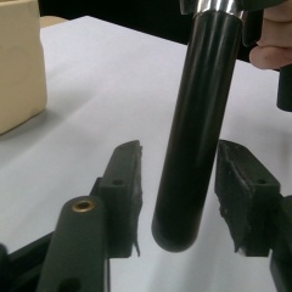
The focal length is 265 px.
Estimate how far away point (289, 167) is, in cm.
27.6
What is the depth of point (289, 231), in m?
0.06
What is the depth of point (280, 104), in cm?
19.5
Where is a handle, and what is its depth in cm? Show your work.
Position in the image: (196, 122)
Endpoints: (173, 120), (220, 129)
Size in pixels = sqrt((220 - 173)^2 + (129 - 120)^2) = 48 px
True size: about 1.5 cm
Depth = focal length * true size / size in pixels = 265 * 1.5 / 48 = 8.3 cm
